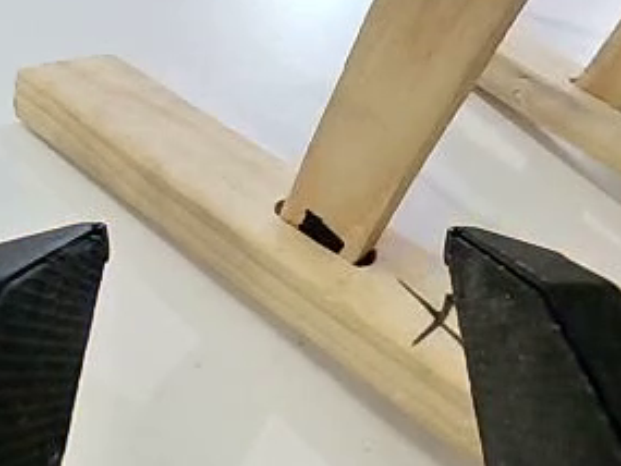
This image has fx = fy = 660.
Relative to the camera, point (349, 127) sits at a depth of 16.4 cm.
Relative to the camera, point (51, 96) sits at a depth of 20.2 cm.
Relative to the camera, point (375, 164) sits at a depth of 16.5 cm.
